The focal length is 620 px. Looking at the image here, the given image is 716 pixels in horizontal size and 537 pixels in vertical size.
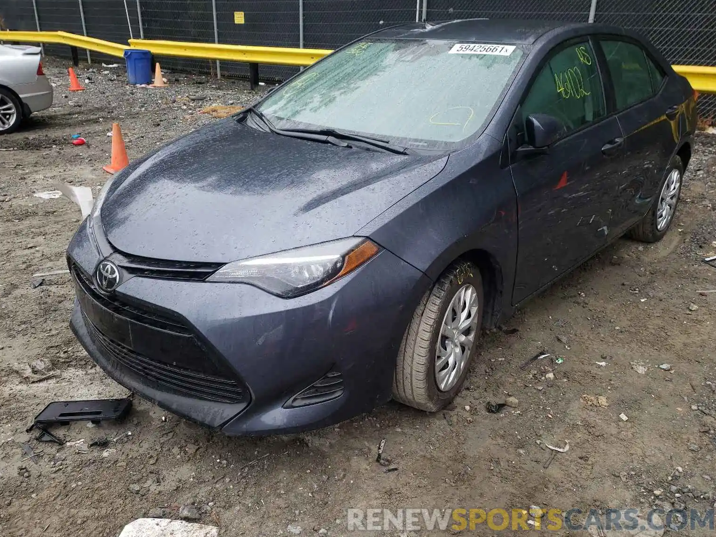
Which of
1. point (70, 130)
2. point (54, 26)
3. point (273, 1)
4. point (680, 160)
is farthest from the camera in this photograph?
point (54, 26)

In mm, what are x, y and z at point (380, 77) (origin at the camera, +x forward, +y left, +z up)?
(3598, -132, 1104)

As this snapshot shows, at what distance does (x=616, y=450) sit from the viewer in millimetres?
2873

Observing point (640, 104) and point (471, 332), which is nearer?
point (471, 332)

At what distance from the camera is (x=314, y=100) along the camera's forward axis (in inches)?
145

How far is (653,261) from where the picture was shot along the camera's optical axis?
16.0 feet

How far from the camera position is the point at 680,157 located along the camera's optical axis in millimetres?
5052

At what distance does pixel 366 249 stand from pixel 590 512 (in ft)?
4.61

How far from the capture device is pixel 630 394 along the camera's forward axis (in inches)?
129

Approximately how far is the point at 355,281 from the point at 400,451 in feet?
3.09

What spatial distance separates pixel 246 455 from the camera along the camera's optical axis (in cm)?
281

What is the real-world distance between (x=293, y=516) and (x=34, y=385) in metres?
1.70

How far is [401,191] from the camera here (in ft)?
8.62

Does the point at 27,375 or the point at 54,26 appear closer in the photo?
the point at 27,375

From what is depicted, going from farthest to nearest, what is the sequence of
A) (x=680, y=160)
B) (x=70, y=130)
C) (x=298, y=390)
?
(x=70, y=130), (x=680, y=160), (x=298, y=390)

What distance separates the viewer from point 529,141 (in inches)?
122

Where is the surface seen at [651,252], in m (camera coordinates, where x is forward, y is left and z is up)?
(5.03, -2.37, 0.13)

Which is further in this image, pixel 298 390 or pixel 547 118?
pixel 547 118

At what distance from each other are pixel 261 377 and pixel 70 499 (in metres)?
1.01

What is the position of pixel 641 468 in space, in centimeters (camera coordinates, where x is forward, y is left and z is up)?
(276, -125, -89)

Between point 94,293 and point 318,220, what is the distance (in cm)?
104

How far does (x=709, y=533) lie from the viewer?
241cm

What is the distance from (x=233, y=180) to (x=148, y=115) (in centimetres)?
811
